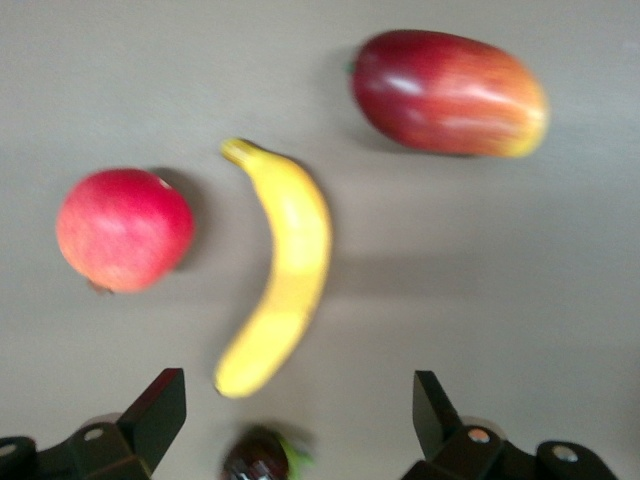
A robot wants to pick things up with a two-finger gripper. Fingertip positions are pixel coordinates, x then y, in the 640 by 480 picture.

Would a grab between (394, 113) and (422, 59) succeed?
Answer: No

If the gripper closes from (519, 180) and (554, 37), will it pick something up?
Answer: No

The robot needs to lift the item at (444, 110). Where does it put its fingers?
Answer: [[429, 169], [455, 21]]

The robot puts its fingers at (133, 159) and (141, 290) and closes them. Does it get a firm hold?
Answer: Yes

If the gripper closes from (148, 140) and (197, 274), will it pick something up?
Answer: No

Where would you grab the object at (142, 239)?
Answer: [[99, 160], [163, 287]]

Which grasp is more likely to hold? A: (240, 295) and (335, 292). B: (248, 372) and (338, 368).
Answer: A

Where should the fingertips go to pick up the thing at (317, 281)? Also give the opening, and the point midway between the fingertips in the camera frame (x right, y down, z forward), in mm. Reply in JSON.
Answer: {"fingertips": [[257, 272], [337, 278]], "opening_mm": 59, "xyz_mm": [-19, 23, 287]}

